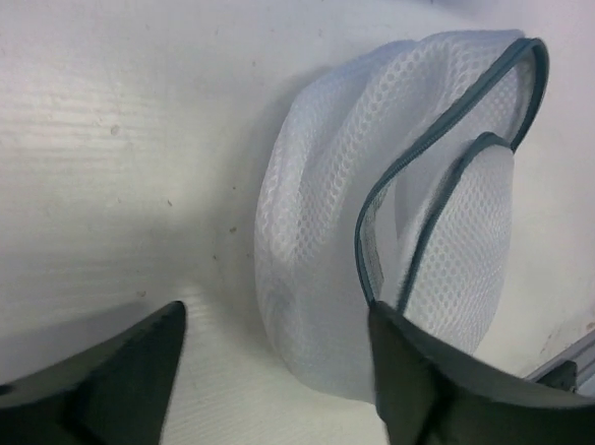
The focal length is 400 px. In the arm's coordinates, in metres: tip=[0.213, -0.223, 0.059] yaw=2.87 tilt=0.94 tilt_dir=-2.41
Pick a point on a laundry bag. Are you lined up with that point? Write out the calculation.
Laundry bag: at (360, 148)
Going straight down, the gripper lands at: (220, 285)
Error right in the picture ≈ 0.035 m
Error up in the picture ≈ 0.062 m
Picture right, in the arm's axes = (cos(yaw), sin(yaw)) = (cos(2.87), sin(2.87)) = (-0.963, 0.268)
Picture up, in the arm's axes = (-sin(yaw), cos(yaw)) = (-0.268, -0.963)
Move = error right × picture right + error up × picture up = 0.035 × (-0.963, 0.268) + 0.062 × (-0.268, -0.963) = (-0.050, -0.050) m
New position = tip + move = (0.213, -0.223) + (-0.050, -0.050) = (0.163, -0.273) m
Distance to move = √((-0.050)² + (-0.050)²) = 0.071 m
Lined up (within 0.02 m)? 0.071 ≥ 0.02, so no
